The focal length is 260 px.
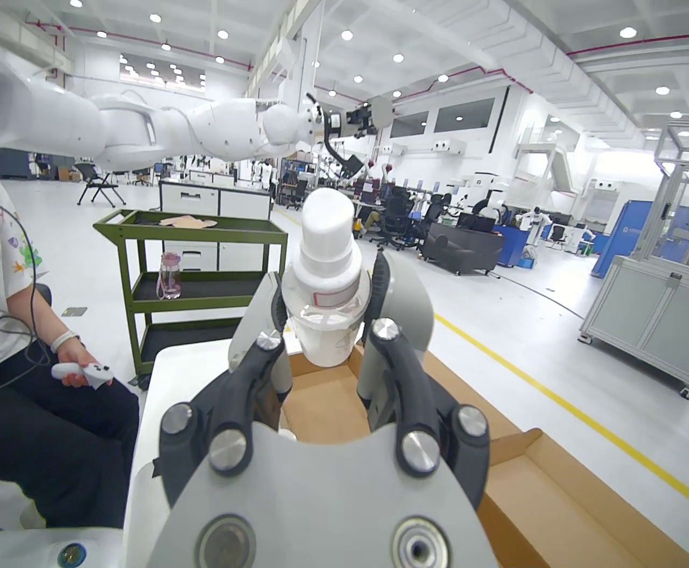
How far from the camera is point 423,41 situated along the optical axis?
3.722 metres

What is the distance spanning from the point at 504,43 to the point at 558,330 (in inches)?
125.81

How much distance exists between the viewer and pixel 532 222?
4285mm

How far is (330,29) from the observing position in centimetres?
388.9

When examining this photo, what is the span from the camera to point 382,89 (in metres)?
5.754

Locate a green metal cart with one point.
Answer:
[215,229]

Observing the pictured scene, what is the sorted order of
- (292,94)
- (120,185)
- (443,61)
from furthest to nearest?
(120,185) > (443,61) > (292,94)

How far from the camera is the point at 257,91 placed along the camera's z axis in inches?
207.03

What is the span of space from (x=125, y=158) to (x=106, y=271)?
2378 mm

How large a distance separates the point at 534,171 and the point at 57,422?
246.16 inches

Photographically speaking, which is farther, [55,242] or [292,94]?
[292,94]

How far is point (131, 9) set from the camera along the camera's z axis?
3.886 metres

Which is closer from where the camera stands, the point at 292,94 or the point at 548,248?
the point at 292,94

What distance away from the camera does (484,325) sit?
2.218 meters

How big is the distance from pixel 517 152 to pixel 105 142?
5.996 meters

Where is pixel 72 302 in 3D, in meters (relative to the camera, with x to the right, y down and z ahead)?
(-1.797, 0.197, 1.675)

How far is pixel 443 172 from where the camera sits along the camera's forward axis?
18.491ft

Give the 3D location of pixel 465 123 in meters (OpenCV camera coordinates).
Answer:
(2.770, -3.212, 5.307)
